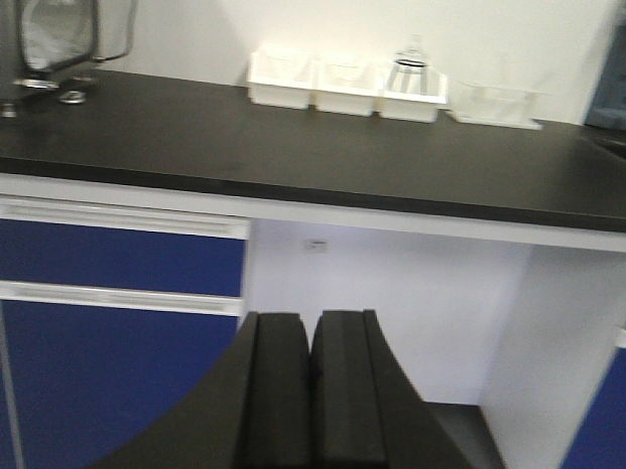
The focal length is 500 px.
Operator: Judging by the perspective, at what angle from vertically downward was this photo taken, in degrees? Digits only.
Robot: 64
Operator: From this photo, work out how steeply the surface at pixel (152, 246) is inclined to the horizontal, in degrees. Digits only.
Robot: 90
